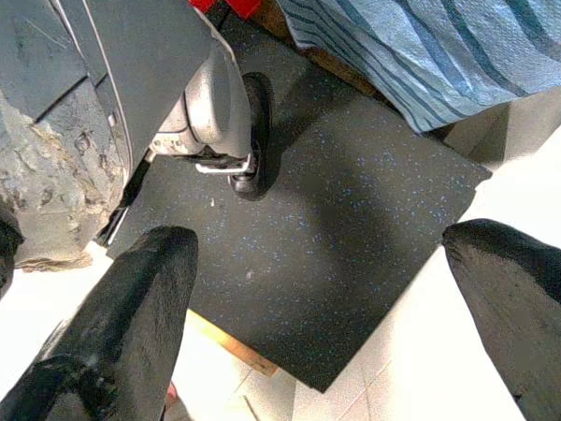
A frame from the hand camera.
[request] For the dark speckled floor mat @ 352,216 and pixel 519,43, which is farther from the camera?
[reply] The dark speckled floor mat @ 352,216
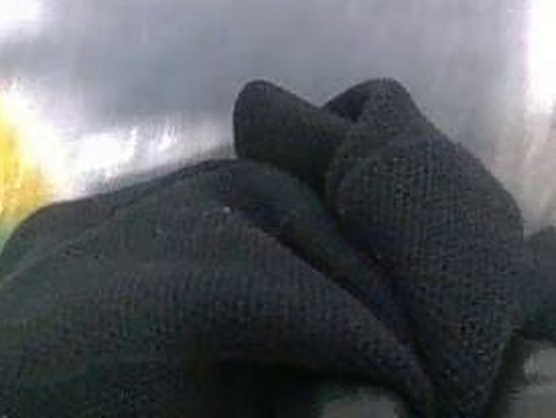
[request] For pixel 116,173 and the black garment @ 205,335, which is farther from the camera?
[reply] Pixel 116,173
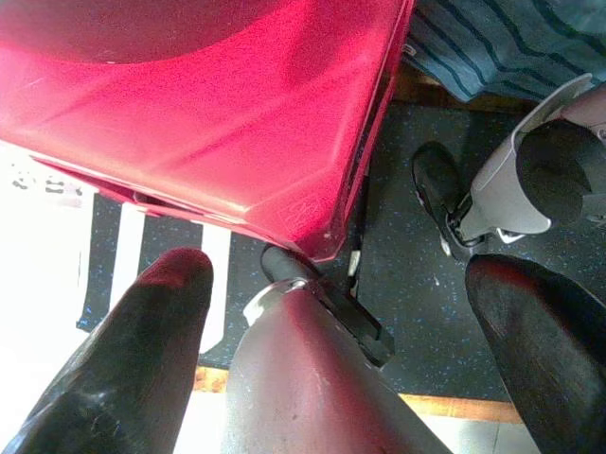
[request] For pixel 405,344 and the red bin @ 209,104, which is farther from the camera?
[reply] Pixel 405,344
